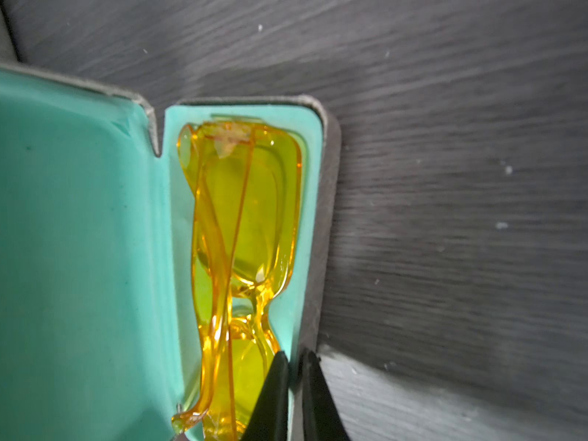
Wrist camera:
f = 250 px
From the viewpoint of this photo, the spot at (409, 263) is 8.1 centimetres away.
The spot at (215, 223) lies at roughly 9.7 centimetres from the camera.
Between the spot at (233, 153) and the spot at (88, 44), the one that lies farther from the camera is the spot at (88, 44).
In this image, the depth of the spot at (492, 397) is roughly 7.6 centimetres.
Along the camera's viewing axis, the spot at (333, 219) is 9.1 centimetres out.
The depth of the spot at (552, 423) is 6.9 centimetres.
